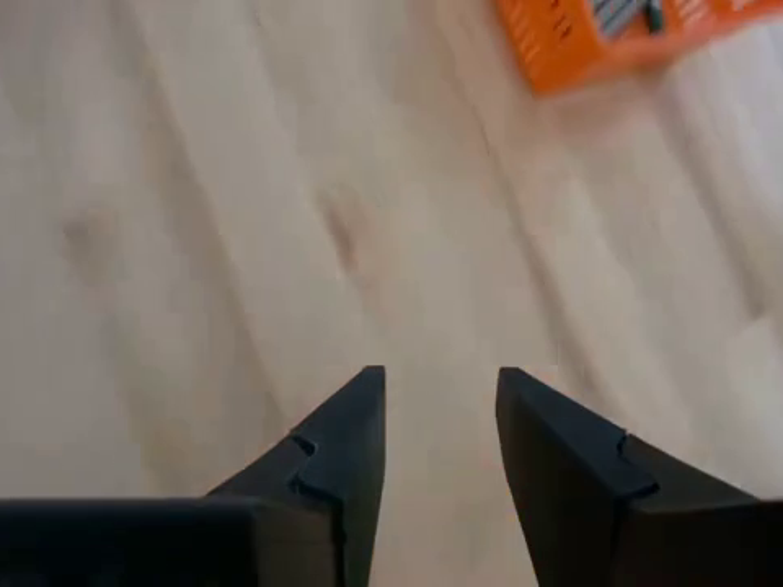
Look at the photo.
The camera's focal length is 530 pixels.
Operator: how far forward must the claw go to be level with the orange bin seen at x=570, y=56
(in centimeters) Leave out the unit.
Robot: 16.4
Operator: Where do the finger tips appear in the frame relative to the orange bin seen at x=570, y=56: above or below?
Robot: below
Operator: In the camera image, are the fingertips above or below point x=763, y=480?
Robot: above
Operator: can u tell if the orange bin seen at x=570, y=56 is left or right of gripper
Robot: right
